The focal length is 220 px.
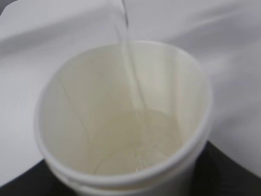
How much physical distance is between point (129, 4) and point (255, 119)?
31.2 cm

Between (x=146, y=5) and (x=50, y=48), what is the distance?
7.07 inches

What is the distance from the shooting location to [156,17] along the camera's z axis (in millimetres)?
345

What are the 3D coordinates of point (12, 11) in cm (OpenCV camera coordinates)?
(-29.5, -21.7, 56.4)

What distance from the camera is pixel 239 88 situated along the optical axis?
20.6 centimetres

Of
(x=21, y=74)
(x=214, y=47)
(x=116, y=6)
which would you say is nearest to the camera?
(x=214, y=47)

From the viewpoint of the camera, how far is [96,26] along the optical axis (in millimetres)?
381

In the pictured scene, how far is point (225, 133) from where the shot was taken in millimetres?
179

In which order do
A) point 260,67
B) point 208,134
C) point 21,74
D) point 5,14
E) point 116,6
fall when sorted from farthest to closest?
point 5,14 → point 116,6 → point 21,74 → point 260,67 → point 208,134

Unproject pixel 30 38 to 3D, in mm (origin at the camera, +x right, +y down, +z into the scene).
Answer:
(-185, -110, 416)

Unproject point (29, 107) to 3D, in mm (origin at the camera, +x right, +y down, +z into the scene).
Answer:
(-121, 11, 271)

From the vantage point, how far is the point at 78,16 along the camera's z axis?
431 mm

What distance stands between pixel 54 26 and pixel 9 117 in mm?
223

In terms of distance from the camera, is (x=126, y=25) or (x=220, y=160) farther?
(x=126, y=25)

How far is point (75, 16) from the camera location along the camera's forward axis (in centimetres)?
43.5

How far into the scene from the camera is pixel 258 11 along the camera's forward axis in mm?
286

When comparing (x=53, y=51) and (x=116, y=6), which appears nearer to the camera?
(x=53, y=51)

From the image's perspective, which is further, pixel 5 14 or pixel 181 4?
pixel 5 14

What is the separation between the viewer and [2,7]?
638mm

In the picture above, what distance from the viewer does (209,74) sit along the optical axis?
9.02 inches

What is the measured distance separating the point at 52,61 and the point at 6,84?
71 mm

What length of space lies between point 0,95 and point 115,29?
0.191m

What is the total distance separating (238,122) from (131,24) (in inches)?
9.21
